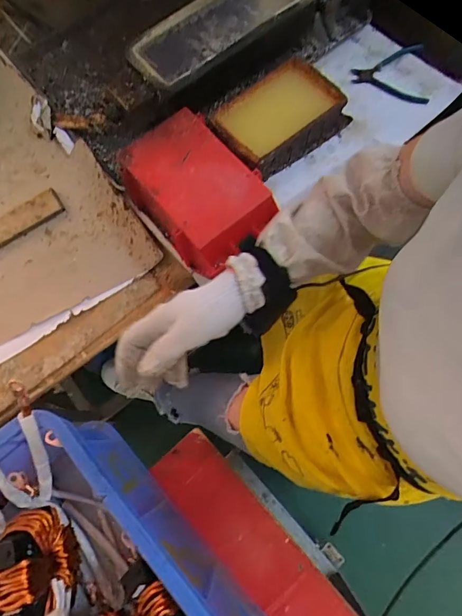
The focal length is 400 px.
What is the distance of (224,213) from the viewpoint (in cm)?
56.7

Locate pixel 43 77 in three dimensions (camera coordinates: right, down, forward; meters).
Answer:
(-0.382, -0.470, 0.822)

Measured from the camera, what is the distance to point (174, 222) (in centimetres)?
57.5

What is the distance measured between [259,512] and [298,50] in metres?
0.84

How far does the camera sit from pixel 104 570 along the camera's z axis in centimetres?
59.9

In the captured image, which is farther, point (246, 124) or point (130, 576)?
point (246, 124)

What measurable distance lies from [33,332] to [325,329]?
1.574 feet

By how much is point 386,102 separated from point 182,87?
36.2cm

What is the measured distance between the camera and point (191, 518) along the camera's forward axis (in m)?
0.62

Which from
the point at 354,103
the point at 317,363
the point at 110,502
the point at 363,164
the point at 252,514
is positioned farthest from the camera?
the point at 354,103

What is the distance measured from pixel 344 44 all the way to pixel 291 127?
0.20m

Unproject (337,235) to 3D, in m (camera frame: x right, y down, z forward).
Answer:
(0.115, -0.078, 0.434)

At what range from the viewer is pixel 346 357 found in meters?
0.54

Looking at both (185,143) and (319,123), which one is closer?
(185,143)

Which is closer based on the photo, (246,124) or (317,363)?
(317,363)

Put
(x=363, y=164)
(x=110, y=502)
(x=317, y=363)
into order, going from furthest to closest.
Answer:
(x=317, y=363) → (x=110, y=502) → (x=363, y=164)

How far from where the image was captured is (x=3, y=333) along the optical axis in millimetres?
687

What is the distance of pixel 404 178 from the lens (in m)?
0.39

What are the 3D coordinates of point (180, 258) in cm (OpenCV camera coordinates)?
(-8.4, -8.2, 66.9)

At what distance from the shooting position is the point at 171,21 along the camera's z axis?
28.07 inches

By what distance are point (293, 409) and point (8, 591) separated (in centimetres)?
40.9

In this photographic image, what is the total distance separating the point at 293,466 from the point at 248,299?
313 mm

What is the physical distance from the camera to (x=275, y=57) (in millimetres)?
764
